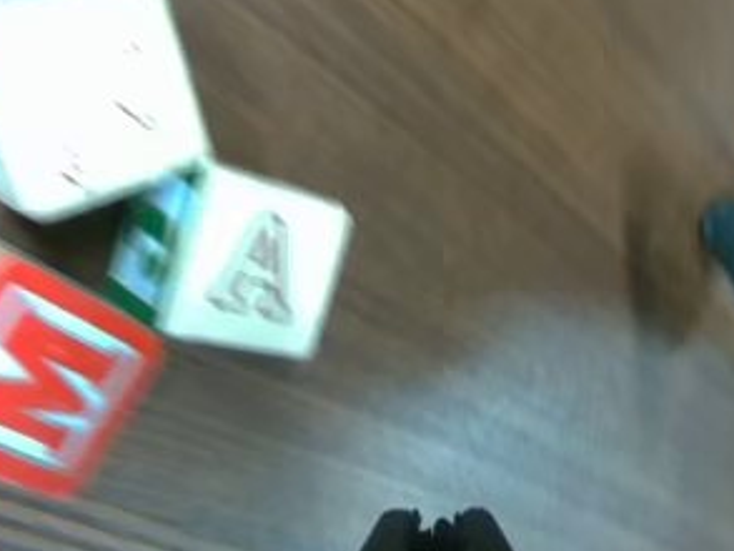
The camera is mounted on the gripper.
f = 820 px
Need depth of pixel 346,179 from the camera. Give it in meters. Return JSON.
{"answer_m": 0.186}
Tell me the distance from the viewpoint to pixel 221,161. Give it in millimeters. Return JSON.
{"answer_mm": 169}
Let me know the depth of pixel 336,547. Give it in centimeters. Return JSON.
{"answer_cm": 20.6}
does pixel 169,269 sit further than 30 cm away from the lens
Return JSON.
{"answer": false}
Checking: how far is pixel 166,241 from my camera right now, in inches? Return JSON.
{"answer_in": 5.6}
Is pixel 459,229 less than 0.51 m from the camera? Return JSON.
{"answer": true}
